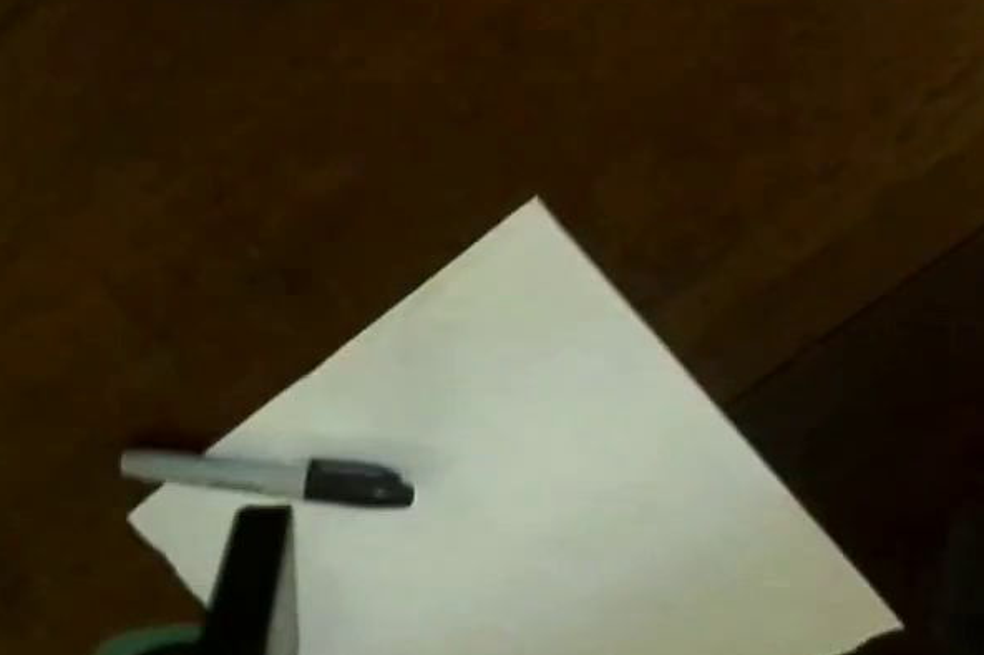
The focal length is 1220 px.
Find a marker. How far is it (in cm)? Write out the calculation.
Pixel: (336, 481)
Endpoints: (122, 458), (412, 490)
Apparent size = √((412 − 122)² + (490 − 458)²) = 292 px
Physical size ≈ 13.6 cm
Distance = focal length × physical size / apparent size = 1220 × 13.6 / 292 = 56.8 cm
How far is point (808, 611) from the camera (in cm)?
61.8
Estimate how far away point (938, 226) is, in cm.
52.0
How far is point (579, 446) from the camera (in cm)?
57.4
